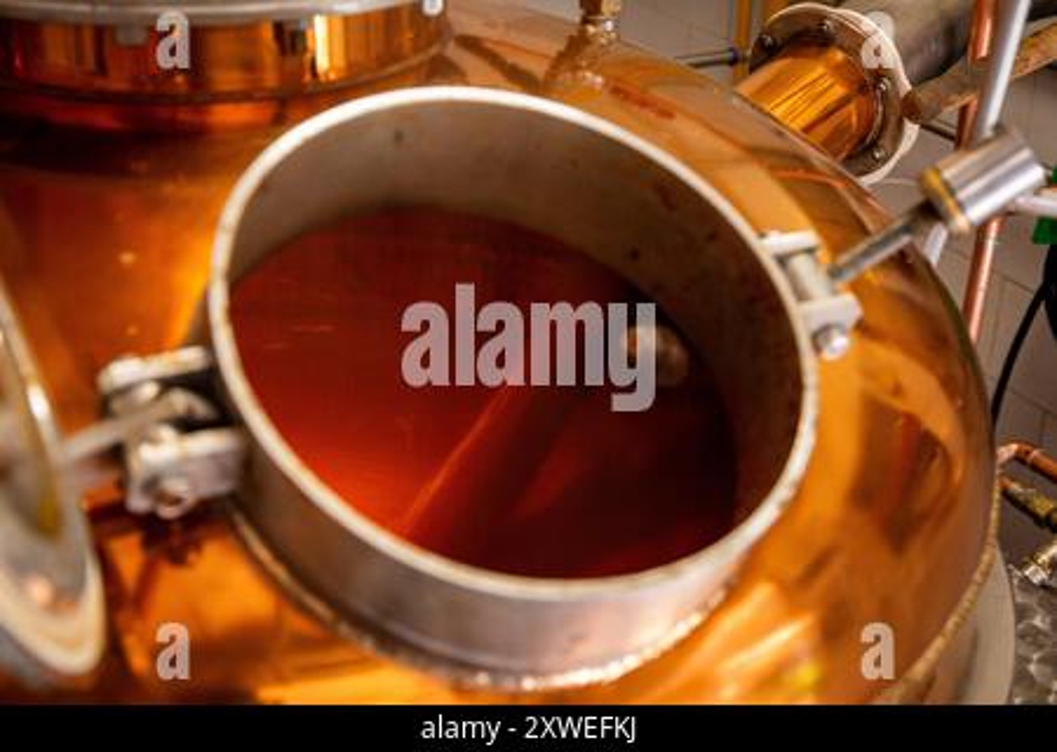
> How far is the metal clamp seen at 167,433 from where the picture was taken?
(1) 1.9 feet
(2) 3.5 feet
(3) 1.1 feet
(2)
> Let me know the depth of the copper pipe seen at 980,276.
(1) 6.0 feet
(2) 3.3 feet
(1)
> Please compute the straight-line distance between the stainless steel opening seen at 590,219 and the copper pipe seen at 980,276.
(1) 2.3 feet
(2) 0.4 feet
(3) 0.8 feet
(4) 1.3 feet
(1)
> Depth of the stainless steel opening seen at 590,219 from the viewer?
(1) 4.2 feet
(2) 0.9 feet
(3) 1.5 feet
(4) 2.5 feet
(1)
> Is the metal fitting seen at 983,182 in excess of 9.3 feet from the lens?
(1) No
(2) Yes
(1)
